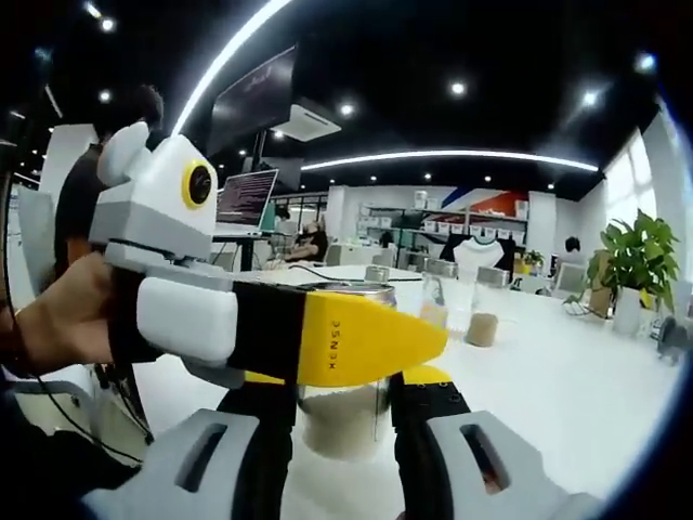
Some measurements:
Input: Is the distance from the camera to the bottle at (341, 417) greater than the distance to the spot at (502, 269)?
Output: No
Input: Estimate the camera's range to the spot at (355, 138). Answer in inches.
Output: 151.2
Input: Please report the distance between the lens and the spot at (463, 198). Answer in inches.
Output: 182.7
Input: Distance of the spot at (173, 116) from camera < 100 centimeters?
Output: No
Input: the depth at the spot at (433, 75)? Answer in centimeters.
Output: 183.7
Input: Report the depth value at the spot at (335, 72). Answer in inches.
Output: 79.5
